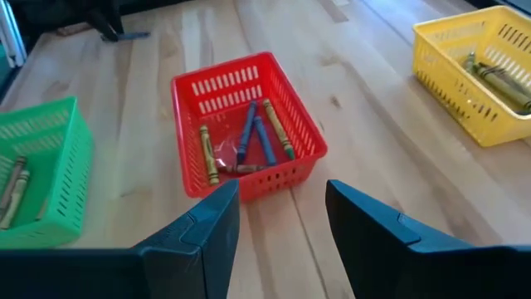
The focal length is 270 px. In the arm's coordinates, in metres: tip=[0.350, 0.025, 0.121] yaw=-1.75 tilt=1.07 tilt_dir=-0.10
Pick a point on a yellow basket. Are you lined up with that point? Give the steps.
Yellow basket: pixel (480, 71)
Spot straight below the gripper: (302, 281)
Gap right in the image ≈ 0.221 m
Gap up in the image ≈ 0.209 m
Image right, in the arm's axes = (cos(yaw), sin(yaw)) = (cos(-1.75), sin(-1.75)) = (-0.178, -0.984)
Image up, in the arm's axes = (-sin(yaw), cos(yaw)) = (0.984, -0.178)
Move = gap right × image right + gap up × image up = 0.221 × (-0.178, -0.984) + 0.209 × (0.984, -0.178) = (0.166, -0.255) m
Goal = tip + move = (0.350, 0.025) + (0.166, -0.255) = (0.516, -0.230) m
Length of the move = √(0.166² + (-0.255)²) = 0.304 m
Lined up (within 0.02 m)? 0.304 ≥ 0.02, so no
